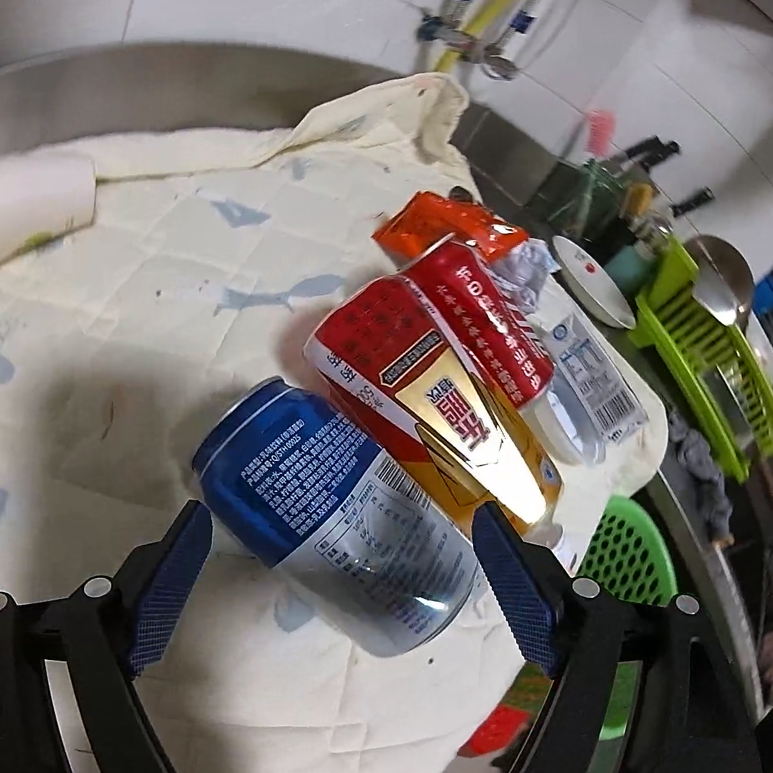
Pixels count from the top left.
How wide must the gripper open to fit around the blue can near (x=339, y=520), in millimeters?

The blue can near (x=339, y=520): about 57 mm.

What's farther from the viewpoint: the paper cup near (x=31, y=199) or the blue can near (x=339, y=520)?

The paper cup is the more distant one.

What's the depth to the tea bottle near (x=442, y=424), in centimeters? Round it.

Looks like 17 cm.

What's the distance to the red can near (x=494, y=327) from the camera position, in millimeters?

I'd say 205 mm.

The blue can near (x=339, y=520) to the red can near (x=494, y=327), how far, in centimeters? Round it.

14 cm

